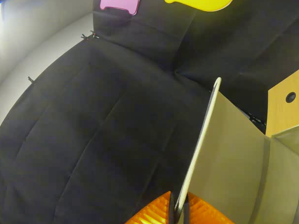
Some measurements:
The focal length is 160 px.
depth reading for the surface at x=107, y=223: 57.0 cm
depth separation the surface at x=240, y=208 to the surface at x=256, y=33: 37.8 cm
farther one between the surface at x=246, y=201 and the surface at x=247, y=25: The surface at x=247, y=25
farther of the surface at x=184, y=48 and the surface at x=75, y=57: The surface at x=75, y=57
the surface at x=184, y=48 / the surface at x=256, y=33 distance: 42.0 cm
